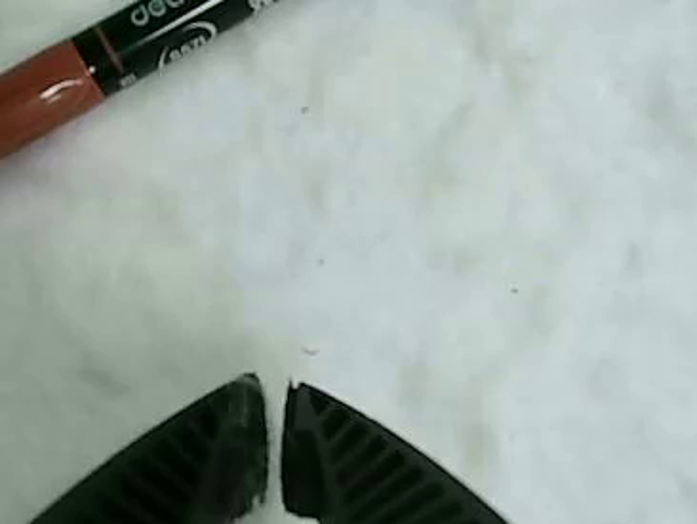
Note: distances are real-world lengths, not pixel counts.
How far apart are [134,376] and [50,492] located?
25 millimetres

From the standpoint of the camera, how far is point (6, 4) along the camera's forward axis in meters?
0.162

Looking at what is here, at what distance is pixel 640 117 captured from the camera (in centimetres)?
18.3

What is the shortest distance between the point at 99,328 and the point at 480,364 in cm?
7.4

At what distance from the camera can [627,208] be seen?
0.181 meters

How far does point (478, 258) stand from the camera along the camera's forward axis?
0.172m

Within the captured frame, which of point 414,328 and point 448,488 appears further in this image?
point 414,328

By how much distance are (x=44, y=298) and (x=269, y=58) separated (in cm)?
6.3

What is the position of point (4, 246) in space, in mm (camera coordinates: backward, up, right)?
(-156, 3, -63)

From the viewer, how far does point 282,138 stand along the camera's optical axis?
0.554 feet

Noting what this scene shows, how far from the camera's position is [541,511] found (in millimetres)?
170

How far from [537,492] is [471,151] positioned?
7.0cm

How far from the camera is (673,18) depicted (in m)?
0.186

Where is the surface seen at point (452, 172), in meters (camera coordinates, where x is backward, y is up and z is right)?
(-0.173, 0.018, 0.021)

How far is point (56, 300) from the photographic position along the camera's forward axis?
0.514 feet

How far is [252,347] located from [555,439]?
0.210ft

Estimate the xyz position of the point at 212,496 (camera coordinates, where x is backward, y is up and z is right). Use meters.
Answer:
(-0.111, -0.031, -0.018)

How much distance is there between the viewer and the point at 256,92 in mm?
169

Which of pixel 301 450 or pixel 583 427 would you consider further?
pixel 583 427

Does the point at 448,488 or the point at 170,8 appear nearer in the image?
the point at 448,488

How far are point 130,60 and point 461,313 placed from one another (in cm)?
7.8
